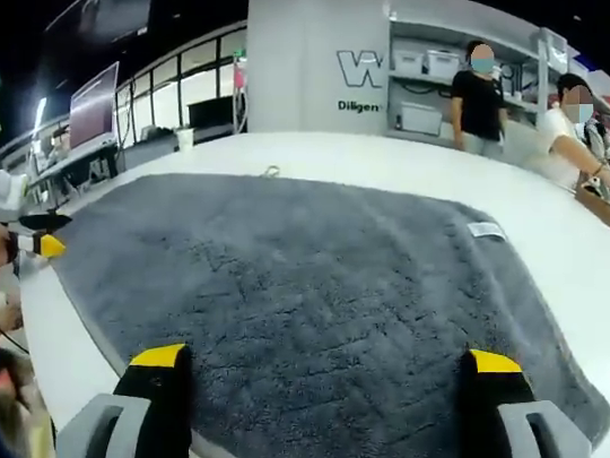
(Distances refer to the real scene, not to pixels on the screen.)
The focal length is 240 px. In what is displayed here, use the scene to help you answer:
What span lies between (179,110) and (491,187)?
16.097 feet

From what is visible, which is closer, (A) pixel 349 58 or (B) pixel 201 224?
(B) pixel 201 224

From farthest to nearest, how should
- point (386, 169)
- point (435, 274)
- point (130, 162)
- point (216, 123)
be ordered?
point (216, 123), point (130, 162), point (386, 169), point (435, 274)

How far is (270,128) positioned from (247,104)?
1.436 feet

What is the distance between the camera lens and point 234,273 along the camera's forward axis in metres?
0.174

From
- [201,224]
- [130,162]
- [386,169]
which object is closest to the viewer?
[201,224]

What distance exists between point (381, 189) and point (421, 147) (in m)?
0.595

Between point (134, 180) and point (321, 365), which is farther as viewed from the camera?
point (134, 180)

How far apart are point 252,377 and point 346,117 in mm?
2843

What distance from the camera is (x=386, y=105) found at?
224.8 cm

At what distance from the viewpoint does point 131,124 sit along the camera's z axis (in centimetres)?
412.8

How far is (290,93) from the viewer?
8.306 ft

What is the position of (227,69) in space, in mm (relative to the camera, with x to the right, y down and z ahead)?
(-1322, -2668, 3194)

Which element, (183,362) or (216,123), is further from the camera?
(216,123)

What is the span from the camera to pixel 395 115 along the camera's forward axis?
7.036 feet

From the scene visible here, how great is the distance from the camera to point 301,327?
0.129 m

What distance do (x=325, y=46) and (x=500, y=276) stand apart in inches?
117.48

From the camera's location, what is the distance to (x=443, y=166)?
0.517m

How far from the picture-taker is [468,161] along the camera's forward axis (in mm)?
649

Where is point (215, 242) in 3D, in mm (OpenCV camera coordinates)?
(-84, 12, 213)

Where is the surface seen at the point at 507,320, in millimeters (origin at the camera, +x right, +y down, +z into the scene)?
(138, 61, 110)

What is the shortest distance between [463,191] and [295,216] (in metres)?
0.310

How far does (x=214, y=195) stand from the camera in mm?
327
